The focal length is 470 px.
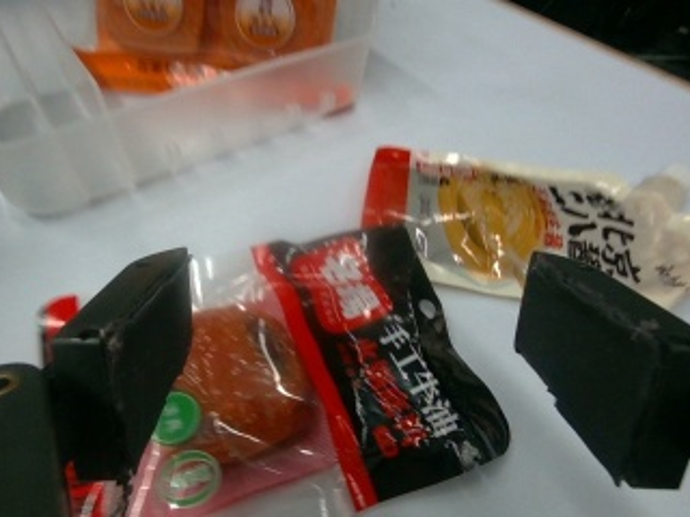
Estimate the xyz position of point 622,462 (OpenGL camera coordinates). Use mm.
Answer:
(42, -31, -74)

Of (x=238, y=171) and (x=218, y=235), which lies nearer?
(x=218, y=235)

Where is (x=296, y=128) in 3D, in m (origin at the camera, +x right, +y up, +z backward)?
(-0.030, 0.080, -0.287)

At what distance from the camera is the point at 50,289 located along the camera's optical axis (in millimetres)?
202

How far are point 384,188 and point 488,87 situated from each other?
15.4 centimetres

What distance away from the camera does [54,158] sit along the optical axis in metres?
0.201

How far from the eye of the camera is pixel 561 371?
8.8 cm

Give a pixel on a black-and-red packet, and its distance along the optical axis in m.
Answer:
(384, 345), 0.181 m

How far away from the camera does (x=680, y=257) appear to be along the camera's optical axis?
22.1 centimetres

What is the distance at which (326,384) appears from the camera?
0.541 ft

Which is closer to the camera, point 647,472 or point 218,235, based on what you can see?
point 647,472

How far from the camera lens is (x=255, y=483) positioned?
0.486 ft

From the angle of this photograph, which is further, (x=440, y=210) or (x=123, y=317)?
(x=440, y=210)

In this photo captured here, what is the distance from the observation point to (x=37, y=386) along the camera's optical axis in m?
0.058

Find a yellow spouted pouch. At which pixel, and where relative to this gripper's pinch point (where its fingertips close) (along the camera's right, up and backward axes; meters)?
(542, 231), offset (0.090, 0.019, -0.108)

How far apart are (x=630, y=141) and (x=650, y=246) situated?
0.344ft

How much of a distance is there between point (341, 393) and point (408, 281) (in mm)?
58

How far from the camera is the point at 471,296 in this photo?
215 mm

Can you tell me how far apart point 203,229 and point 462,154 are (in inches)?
6.14

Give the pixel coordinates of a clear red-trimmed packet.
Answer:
(236, 378)
